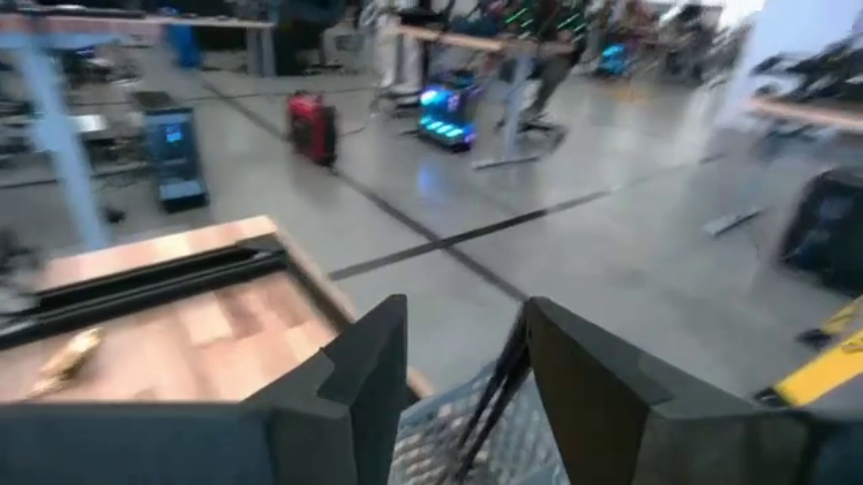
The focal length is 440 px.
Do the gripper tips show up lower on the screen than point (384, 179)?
yes
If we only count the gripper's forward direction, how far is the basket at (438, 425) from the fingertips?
13.3 cm
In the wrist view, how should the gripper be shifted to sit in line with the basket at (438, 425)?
left 0.5 cm; down 16.2 cm
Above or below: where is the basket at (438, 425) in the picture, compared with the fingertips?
below
